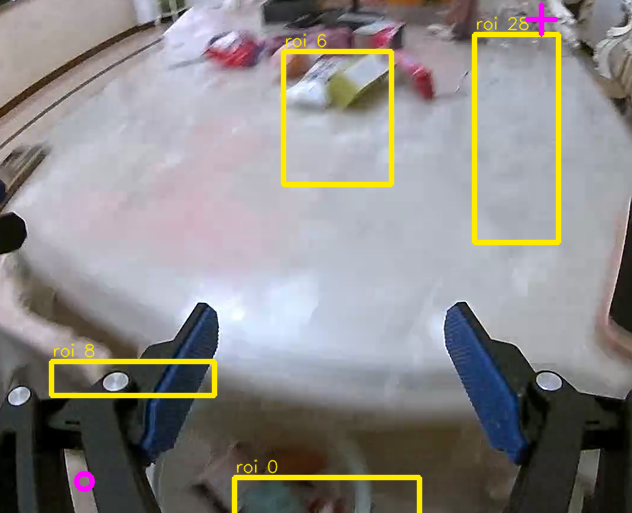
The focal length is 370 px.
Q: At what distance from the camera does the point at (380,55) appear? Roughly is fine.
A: 35 centimetres
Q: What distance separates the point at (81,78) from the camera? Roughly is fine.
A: 217 centimetres
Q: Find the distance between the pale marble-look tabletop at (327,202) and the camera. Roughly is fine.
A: 24 centimetres
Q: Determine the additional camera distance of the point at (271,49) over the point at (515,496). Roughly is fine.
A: 38 centimetres
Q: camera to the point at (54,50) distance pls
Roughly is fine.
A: 219 centimetres
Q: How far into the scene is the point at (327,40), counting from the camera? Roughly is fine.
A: 43 centimetres
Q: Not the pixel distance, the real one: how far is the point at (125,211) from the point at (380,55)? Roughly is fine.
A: 30 centimetres
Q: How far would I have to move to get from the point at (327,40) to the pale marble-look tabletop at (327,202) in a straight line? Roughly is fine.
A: 32 centimetres
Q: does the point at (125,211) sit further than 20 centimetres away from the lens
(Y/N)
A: Y
